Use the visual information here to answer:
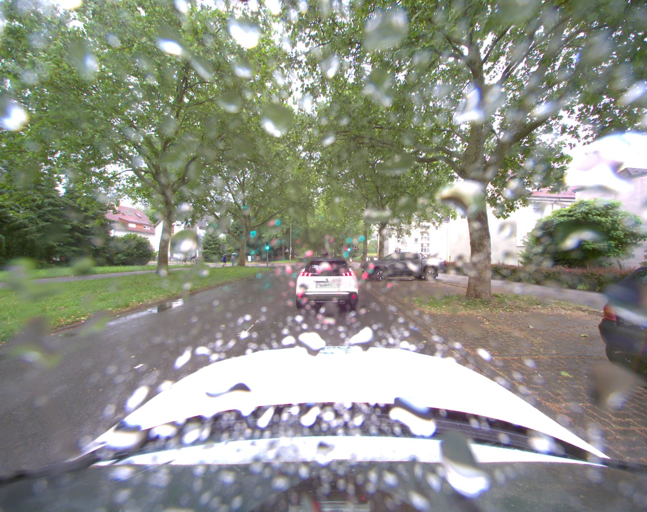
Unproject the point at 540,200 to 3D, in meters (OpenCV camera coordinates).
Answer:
(19.08, -4.76, 21.70)

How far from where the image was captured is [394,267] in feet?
49.3

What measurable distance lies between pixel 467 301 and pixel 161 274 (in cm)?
1548

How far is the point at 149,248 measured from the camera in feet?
101

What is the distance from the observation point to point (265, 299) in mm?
8541

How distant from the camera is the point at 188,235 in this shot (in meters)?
51.6

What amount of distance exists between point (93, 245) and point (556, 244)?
3914 cm

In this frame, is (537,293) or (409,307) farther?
(537,293)

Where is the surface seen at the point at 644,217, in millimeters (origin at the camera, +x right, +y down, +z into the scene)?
(17936, -2078, 13713)

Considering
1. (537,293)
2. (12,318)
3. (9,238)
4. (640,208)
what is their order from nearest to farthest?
(12,318)
(537,293)
(640,208)
(9,238)

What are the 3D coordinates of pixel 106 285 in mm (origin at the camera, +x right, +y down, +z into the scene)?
(-9122, 1255, 9950)

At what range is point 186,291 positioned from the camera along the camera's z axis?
9.84 m

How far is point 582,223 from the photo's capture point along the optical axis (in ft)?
40.1

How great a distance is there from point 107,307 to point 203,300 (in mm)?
2490

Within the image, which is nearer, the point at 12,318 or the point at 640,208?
the point at 12,318

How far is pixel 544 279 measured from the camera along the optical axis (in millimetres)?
12288

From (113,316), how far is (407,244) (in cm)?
5216

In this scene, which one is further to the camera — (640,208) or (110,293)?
(640,208)

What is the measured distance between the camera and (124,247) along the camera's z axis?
2804cm

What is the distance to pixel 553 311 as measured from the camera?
247 inches

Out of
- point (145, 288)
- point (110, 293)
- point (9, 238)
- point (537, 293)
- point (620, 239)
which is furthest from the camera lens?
point (9, 238)

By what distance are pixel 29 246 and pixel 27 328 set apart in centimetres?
2389

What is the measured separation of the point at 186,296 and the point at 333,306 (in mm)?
6672
